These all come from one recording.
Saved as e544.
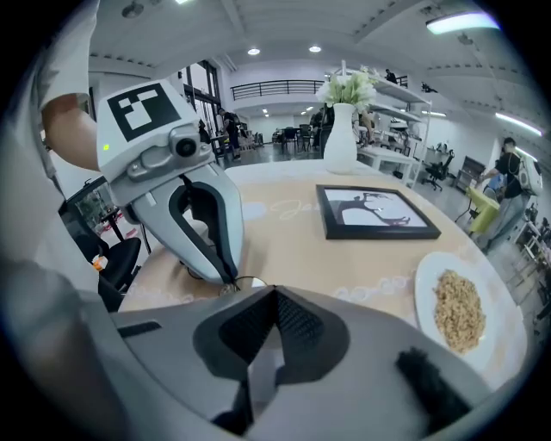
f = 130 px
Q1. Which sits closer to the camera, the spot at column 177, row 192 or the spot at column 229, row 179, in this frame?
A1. spot at column 177, row 192

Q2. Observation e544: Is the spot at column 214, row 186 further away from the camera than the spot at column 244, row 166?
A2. no

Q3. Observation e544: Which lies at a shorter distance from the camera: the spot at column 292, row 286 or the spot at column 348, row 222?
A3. spot at column 292, row 286

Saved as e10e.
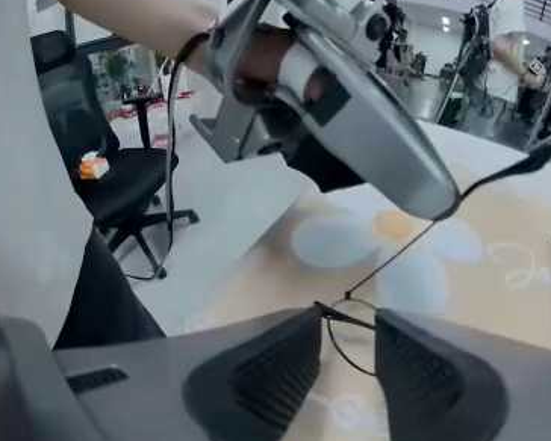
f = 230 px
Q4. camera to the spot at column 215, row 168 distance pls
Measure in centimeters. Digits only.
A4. 171.6

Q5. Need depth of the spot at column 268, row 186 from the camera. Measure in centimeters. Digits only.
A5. 149.6

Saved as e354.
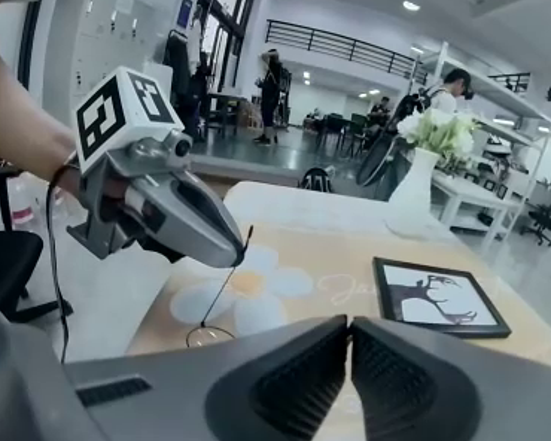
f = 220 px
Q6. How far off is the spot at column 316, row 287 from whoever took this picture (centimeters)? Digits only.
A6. 31.0

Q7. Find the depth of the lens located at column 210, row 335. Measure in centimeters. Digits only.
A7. 23.7

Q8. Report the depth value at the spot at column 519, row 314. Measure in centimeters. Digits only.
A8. 21.4

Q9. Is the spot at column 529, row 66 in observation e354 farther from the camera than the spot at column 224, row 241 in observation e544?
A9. yes

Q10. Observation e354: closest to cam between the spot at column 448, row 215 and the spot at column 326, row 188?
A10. spot at column 448, row 215

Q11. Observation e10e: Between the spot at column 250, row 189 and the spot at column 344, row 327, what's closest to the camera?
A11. spot at column 344, row 327

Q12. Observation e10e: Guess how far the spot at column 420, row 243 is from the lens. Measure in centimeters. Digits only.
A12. 17.6

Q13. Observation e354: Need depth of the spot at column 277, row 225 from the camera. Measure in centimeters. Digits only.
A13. 46.0

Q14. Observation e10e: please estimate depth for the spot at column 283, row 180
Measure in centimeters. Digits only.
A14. 152.8

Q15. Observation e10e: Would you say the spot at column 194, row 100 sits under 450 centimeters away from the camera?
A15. yes

